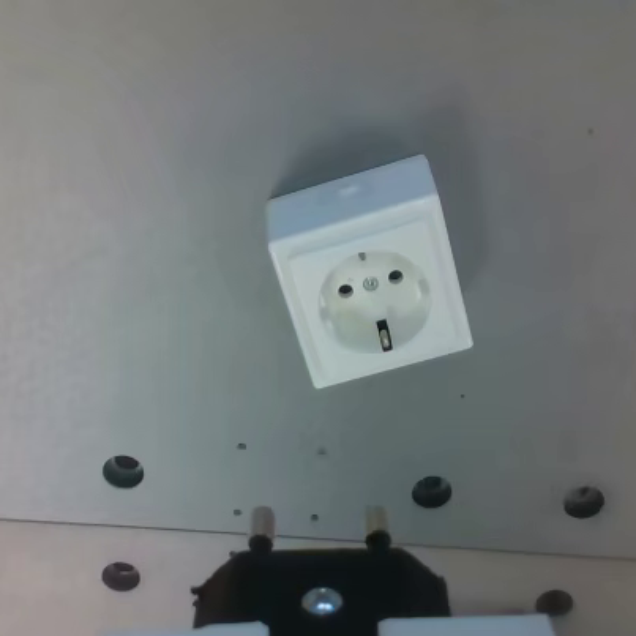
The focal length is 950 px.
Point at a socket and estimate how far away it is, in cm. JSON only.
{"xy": [357, 243], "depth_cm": 32.4}
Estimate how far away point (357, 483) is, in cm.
43.3
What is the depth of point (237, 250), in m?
0.378
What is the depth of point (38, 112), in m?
0.351
